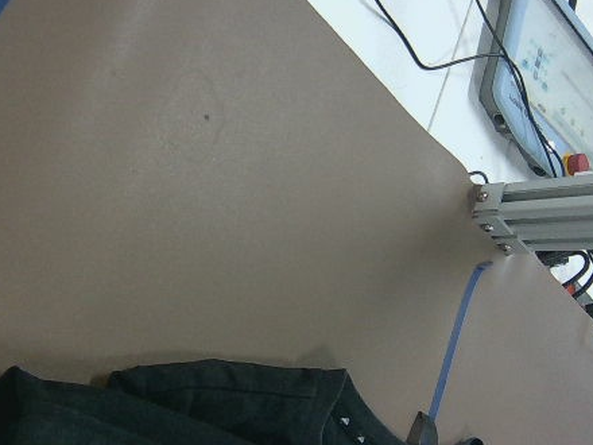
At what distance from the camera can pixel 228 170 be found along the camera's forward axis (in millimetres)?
363

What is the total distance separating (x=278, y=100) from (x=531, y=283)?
13.09 inches

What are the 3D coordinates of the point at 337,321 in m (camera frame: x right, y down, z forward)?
(0.027, 0.066, 0.419)

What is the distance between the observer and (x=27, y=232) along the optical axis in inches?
11.06

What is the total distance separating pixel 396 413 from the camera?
0.454 meters

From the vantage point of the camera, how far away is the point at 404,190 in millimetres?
474

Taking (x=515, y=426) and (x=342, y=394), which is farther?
(x=515, y=426)

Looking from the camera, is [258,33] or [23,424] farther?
[258,33]

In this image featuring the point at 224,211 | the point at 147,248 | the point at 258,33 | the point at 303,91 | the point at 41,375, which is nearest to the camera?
the point at 41,375

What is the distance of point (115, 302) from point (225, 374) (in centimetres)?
7.7

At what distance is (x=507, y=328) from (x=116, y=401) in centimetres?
37.9

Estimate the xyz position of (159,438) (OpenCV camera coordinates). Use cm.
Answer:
(-7.0, 11.1, 31.5)

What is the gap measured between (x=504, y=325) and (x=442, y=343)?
0.305 feet

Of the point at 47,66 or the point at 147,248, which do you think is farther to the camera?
the point at 147,248

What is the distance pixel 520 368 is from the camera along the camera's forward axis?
576 mm

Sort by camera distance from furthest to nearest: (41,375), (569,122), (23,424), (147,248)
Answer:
(569,122), (147,248), (41,375), (23,424)

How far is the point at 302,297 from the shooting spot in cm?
39.8

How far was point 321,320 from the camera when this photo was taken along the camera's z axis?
0.408 m

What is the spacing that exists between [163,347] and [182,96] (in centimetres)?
13.7

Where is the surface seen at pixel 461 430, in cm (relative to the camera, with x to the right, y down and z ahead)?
(13.1, 16.6, 50.8)

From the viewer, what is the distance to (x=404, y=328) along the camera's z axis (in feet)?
1.529

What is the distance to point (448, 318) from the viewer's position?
0.503 meters

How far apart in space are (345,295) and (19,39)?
0.253 metres
